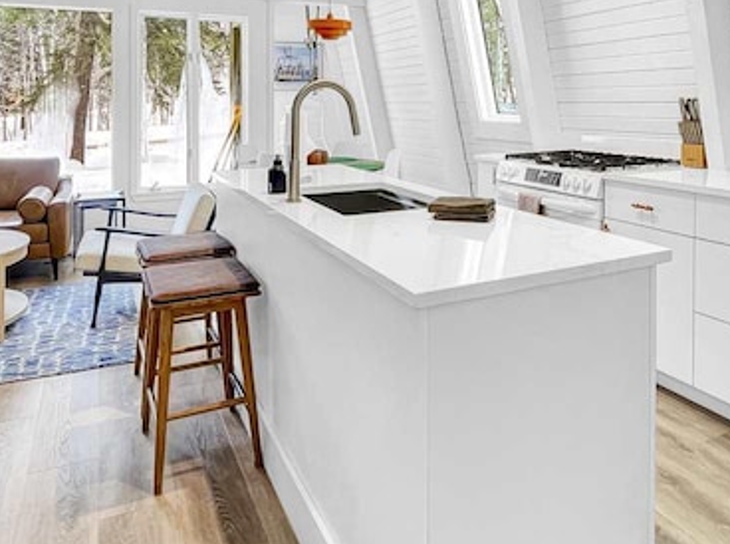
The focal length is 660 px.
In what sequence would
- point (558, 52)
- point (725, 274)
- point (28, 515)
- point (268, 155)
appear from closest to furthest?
1. point (28, 515)
2. point (725, 274)
3. point (558, 52)
4. point (268, 155)

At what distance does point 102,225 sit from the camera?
5.82 m

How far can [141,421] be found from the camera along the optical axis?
278cm

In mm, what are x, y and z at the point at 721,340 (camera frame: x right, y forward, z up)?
(1417, 2648, -265)

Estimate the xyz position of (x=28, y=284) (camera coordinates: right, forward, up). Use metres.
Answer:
(-2.43, 4.85, -0.08)

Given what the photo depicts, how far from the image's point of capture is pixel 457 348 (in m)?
1.29

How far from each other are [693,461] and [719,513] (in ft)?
1.07

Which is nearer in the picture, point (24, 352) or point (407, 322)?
point (407, 322)

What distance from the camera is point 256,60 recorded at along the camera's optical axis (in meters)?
6.03

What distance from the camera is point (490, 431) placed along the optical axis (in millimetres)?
1353

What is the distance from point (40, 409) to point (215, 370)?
77cm

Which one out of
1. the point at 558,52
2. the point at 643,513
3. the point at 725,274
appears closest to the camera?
the point at 643,513

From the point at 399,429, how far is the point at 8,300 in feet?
11.7

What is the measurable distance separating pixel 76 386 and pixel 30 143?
10.7 feet

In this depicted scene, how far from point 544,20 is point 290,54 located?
148 inches

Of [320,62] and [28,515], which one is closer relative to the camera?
[28,515]

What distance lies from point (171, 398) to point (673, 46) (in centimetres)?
298

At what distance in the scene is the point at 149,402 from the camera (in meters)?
2.75

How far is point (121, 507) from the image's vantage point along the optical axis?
2.22 meters

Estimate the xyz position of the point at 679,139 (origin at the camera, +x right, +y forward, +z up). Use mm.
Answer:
(1680, 3458, 710)

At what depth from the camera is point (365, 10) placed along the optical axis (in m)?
6.13

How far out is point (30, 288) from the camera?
475 cm

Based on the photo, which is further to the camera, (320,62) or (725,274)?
(320,62)
